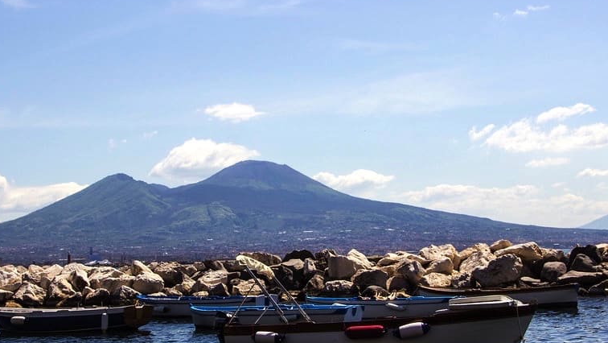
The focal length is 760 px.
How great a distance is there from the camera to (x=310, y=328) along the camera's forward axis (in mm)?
25205

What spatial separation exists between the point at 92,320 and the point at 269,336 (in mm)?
12703

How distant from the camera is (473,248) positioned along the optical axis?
5283cm

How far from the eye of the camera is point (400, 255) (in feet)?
183

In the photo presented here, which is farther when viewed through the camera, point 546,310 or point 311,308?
point 546,310

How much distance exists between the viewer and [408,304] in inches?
1325

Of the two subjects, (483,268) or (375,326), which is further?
(483,268)

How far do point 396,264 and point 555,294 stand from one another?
14.0 m

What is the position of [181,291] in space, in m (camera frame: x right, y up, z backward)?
(-7.61, -7.42, -47.08)

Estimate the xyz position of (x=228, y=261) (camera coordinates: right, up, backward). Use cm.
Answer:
(-596, -704, -5963)

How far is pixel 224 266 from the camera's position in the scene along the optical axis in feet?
182

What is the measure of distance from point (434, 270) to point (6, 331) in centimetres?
2528

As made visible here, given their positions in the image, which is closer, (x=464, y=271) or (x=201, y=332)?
(x=201, y=332)

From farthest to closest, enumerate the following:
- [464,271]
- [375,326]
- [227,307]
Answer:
[464,271], [227,307], [375,326]

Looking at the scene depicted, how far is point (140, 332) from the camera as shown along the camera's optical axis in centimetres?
3595

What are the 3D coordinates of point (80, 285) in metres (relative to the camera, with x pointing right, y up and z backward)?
(-14.47, -7.38, -49.06)

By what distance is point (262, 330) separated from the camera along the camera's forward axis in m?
26.0

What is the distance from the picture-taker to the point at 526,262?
4667 centimetres

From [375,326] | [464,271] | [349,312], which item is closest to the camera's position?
[375,326]

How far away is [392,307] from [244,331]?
28.9ft

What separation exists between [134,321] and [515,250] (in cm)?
2415

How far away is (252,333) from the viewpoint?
85.7 ft

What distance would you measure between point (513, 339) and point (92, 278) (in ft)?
105
